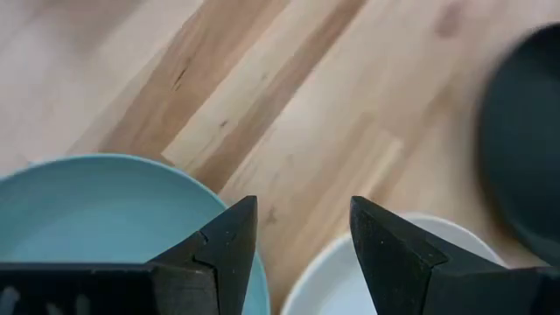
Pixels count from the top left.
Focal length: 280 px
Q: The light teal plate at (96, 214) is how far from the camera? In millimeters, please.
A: 175mm
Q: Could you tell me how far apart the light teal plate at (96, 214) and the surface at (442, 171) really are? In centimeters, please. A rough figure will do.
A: 25cm
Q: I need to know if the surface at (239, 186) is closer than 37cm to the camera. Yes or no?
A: Yes
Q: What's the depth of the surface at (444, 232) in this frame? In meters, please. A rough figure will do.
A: 0.22m
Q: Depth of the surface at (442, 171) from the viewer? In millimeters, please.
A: 227mm
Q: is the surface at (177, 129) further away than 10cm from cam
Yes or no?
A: Yes
